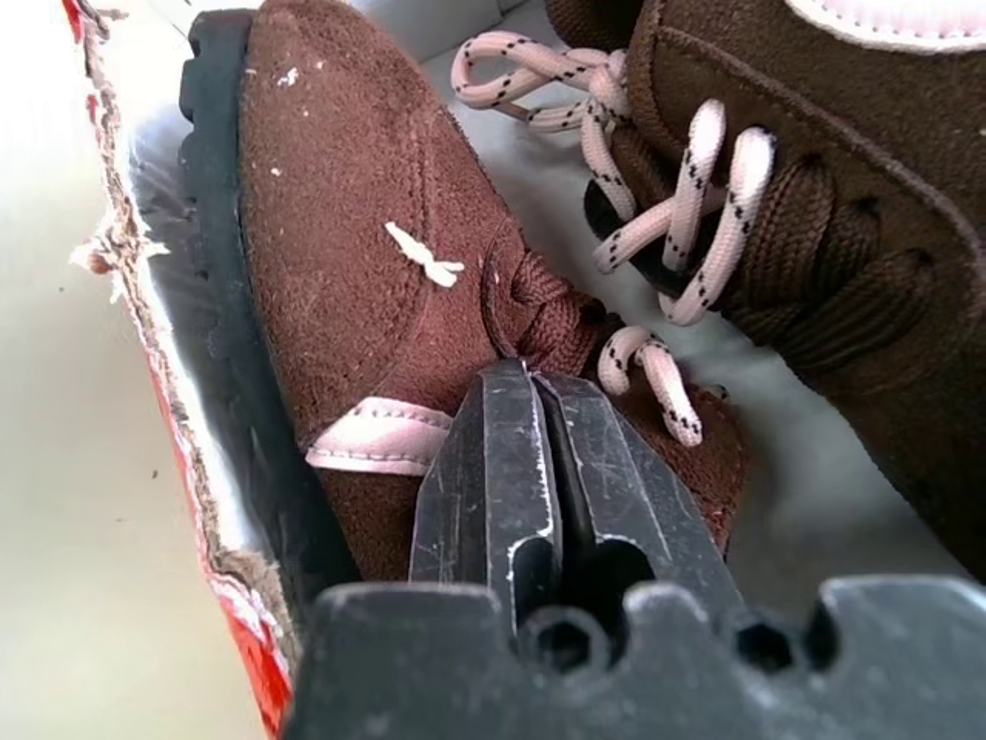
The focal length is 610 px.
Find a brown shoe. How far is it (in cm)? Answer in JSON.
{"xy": [378, 255], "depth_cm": 9.4}
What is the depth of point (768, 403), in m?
0.11
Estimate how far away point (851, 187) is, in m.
0.08
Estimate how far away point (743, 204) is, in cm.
8.1
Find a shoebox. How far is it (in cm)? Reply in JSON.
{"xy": [820, 507], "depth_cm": 10.6}
